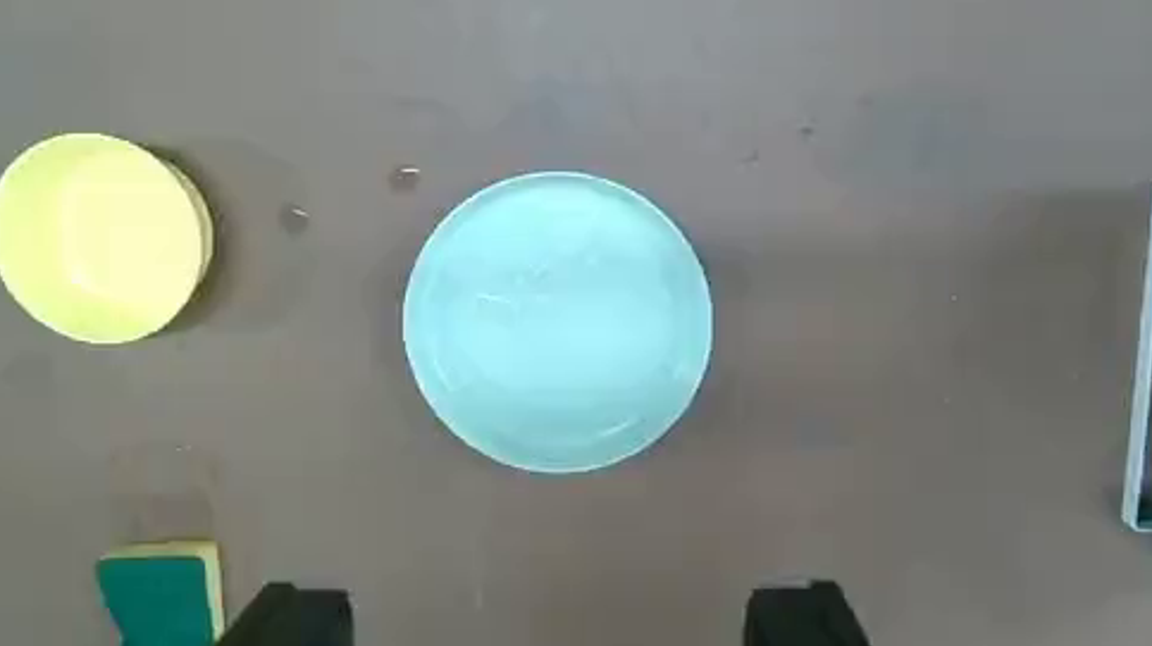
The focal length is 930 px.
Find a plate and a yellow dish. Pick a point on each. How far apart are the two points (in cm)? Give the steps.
Plate: at (559, 320), depth ≈ 56.8 cm
Yellow dish: at (101, 234), depth ≈ 55.3 cm
Difference in the image plane ≈ 28.0 cm
Depth difference = 56.8 − 55.3 = 1.5 cm
Distance = √(difference in the image plane² + depth difference²) = √(28.0² + 1.5²) = 28.0 cm
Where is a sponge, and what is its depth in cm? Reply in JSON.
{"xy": [156, 616], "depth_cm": 57.8}
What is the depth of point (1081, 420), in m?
0.586
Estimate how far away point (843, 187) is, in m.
0.556
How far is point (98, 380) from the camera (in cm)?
57.7
